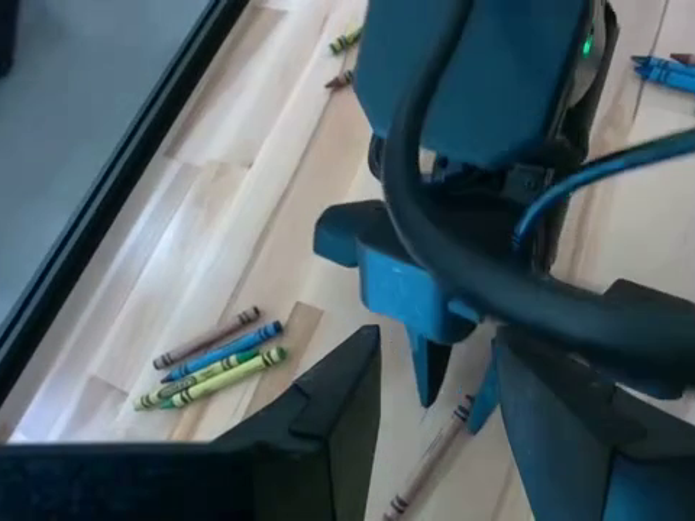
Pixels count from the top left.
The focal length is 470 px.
(1) Does the spot at (336, 455) or the spot at (687, 165) sit farther from the camera?
Solution: the spot at (687, 165)
(2) Camera distance of the spot at (294, 411)?
Solution: 6.7 centimetres
(3) Please tell me the depth of the spot at (298, 177) as seen from the camera.
Solution: 36.8 centimetres
(4) Assess if the spot at (168, 358) is at a larger distance from the camera than the spot at (48, 157).
Solution: no
